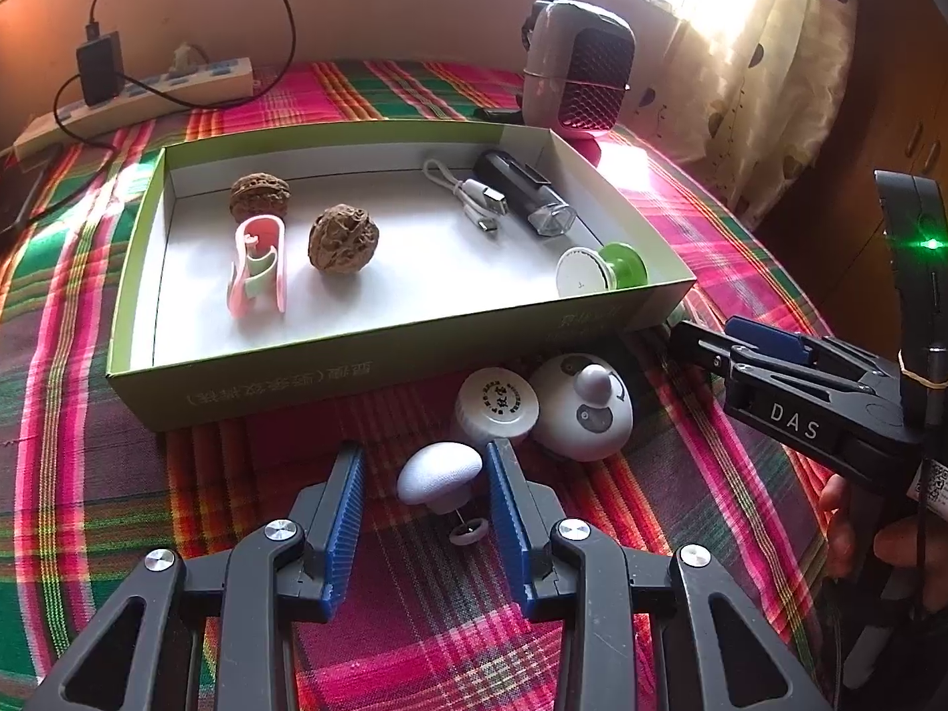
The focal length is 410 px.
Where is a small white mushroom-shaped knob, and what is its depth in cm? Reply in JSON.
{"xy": [437, 475], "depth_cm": 10.5}
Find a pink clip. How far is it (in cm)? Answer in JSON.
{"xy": [255, 270], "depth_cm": 15.6}
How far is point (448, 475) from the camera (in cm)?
10.5
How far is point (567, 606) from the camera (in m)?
0.064
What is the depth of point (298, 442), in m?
0.128
